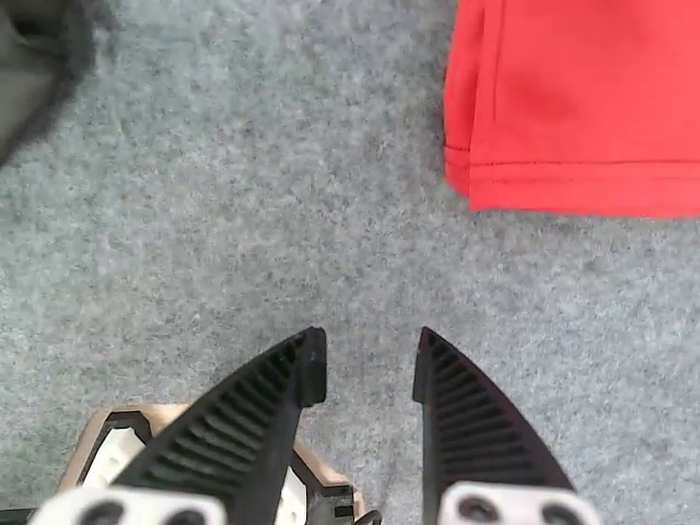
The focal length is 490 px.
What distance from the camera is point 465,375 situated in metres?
0.112

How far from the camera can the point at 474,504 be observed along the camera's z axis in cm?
7.5

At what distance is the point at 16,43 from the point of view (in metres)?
0.180

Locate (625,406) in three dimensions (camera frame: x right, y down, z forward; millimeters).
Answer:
(132, 72, 248)

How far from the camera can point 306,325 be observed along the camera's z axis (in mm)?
222

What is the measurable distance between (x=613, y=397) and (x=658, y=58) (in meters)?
0.158

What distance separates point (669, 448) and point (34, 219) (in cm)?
32.0

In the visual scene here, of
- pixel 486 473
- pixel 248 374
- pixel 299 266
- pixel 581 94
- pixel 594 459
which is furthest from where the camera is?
pixel 594 459

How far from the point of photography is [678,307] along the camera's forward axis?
0.234 m

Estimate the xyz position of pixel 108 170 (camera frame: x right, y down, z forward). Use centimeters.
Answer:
(-10.0, -3.7, 19.7)

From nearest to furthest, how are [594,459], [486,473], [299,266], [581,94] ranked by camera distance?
[486,473], [581,94], [299,266], [594,459]

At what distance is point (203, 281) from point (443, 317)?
10.8cm

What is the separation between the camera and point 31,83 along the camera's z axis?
0.609 feet

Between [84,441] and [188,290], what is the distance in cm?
9.3

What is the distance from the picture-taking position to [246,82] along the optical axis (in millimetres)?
191

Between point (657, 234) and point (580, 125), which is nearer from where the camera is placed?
point (580, 125)

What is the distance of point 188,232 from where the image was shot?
0.676ft

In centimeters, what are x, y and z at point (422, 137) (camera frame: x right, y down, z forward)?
(2.5, -5.1, 20.2)

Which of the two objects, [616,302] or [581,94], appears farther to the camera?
[616,302]

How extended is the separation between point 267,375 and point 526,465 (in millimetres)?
57

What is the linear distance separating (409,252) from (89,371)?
15.2cm

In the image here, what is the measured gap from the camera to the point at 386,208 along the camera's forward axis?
209 mm

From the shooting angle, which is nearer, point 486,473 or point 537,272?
point 486,473
